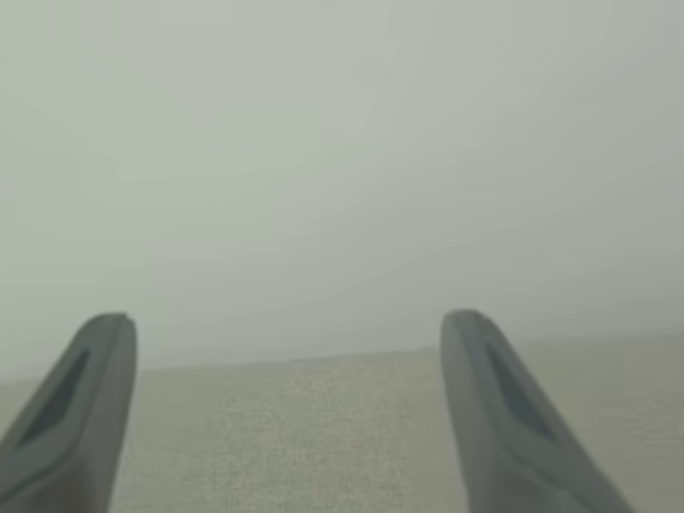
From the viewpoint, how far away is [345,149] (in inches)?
27.70

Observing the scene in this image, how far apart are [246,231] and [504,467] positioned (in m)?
0.66

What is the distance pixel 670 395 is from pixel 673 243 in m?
0.32

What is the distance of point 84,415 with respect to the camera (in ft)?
0.28

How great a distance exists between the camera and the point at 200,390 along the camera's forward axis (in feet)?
1.67

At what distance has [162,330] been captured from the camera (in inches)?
29.83

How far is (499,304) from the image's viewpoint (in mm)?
752

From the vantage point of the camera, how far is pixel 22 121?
2.254 ft

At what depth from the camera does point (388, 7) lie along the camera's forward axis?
0.67 m

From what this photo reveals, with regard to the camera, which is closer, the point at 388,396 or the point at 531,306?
the point at 388,396

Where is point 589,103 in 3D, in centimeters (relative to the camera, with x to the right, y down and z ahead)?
(21.8, -13.5, 69.7)

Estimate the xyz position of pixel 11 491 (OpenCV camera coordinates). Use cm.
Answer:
(-3.3, 2.3, 7.5)

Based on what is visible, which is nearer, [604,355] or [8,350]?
[604,355]

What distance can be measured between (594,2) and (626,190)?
171mm

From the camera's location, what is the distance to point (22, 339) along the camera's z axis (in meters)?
0.76

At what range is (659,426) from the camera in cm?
42.4

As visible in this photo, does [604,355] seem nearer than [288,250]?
Yes

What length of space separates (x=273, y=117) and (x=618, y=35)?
0.31 m

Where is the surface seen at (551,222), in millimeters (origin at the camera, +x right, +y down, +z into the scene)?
(195, -32, 730)

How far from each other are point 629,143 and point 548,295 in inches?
6.22

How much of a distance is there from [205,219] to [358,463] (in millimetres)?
368
